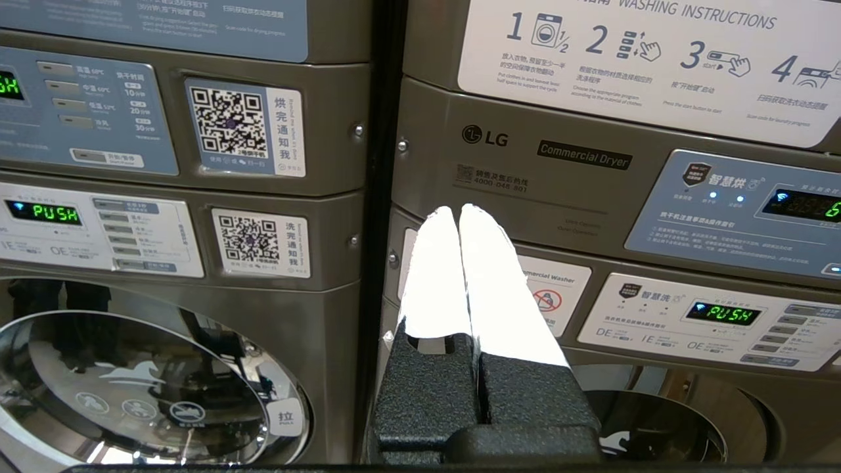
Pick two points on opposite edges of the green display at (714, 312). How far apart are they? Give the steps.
Physical size ≈ 6.9 cm
Edge pixels: (691, 309), (755, 318)
Size in the image = √((755 - 691)² + (318 - 309)²) = 65 px
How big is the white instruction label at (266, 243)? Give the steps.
Physical size ≈ 9.8 cm
Edge pixels: (217, 240), (307, 246)
Size in the image = √((307 - 217)² + (246 - 240)²) = 90 px
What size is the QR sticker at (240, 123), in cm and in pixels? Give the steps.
Physical size ≈ 6.2 cm
Edge pixels: (195, 118), (265, 126)
Size in the image = √((265 - 195)² + (126 - 118)²) = 70 px
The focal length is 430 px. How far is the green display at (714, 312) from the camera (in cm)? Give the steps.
Distance from the camera = focal length × physical size / size in the image = 430 × 6.9 / 65 = 45.6 cm
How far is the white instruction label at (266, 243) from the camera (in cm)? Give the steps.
Distance from the camera = focal length × physical size / size in the image = 430 × 9.8 / 90 = 46.8 cm
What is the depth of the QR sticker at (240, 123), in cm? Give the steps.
Distance from the camera = focal length × physical size / size in the image = 430 × 6.2 / 70 = 38.1 cm
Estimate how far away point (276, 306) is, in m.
0.528
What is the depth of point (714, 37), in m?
0.291
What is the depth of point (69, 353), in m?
0.615
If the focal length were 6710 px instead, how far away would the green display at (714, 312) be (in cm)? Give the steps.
Distance from the camera = focal length × physical size / size in the image = 6710 × 6.9 / 65 = 712.3 cm
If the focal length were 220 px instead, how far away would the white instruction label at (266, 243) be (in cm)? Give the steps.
Distance from the camera = focal length × physical size / size in the image = 220 × 9.8 / 90 = 24.0 cm
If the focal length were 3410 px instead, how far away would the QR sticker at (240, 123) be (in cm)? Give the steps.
Distance from the camera = focal length × physical size / size in the image = 3410 × 6.2 / 70 = 302.0 cm
